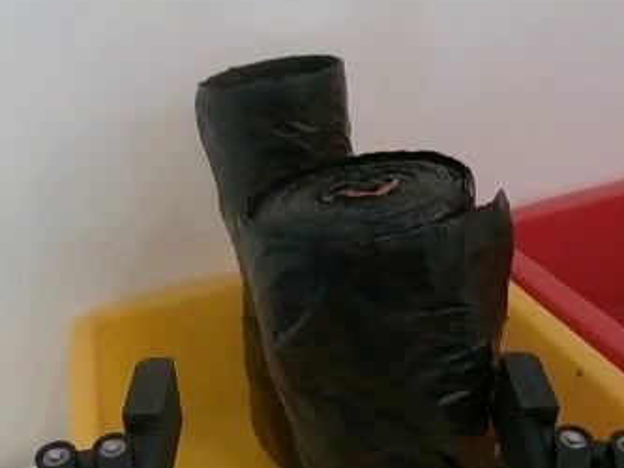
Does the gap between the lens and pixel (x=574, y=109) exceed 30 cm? yes
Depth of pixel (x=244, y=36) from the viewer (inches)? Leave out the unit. 13.4
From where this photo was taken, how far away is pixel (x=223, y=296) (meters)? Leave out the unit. 0.370
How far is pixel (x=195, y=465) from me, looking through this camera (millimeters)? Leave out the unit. 344
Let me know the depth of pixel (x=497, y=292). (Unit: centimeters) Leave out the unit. 15.9
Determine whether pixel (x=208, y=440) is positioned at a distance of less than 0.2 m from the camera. no
